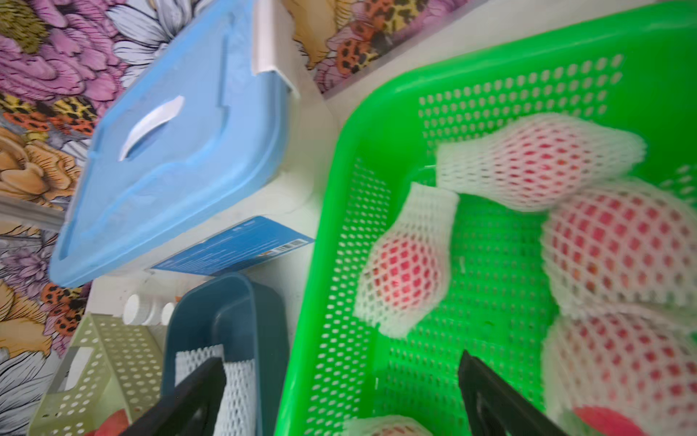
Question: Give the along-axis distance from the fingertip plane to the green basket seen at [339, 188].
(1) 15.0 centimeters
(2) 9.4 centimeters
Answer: 1

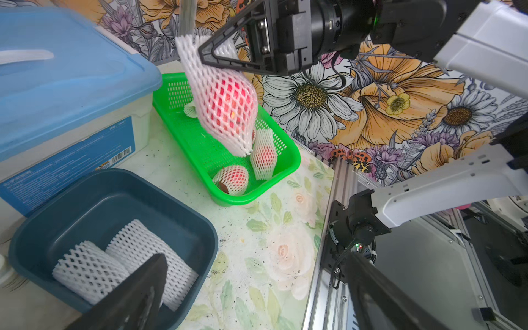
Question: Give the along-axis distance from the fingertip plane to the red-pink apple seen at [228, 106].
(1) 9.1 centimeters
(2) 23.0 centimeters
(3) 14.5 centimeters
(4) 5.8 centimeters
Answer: 3

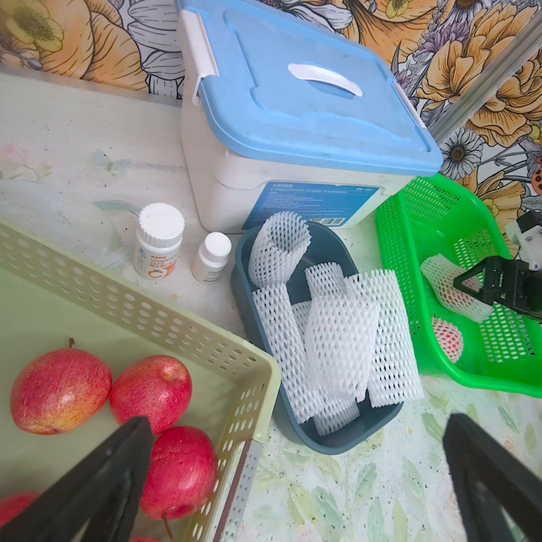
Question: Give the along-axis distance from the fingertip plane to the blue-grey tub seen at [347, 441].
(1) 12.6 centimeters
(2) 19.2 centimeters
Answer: 1

